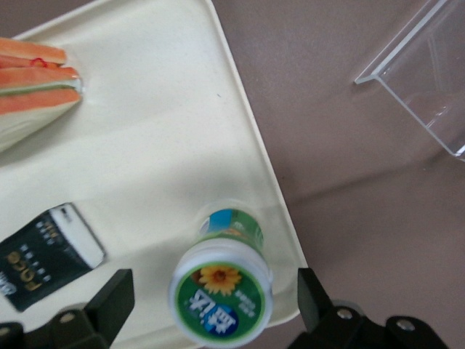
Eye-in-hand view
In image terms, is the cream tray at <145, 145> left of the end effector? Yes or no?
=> yes
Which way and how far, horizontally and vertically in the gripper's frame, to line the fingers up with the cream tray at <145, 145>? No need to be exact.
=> It's 6 cm left and 7 cm up in the gripper's frame.
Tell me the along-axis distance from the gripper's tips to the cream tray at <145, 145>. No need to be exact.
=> The cream tray at <145, 145> is 7 cm ahead.
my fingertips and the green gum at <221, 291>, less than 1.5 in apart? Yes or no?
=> yes
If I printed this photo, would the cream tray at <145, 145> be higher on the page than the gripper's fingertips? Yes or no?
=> Yes.
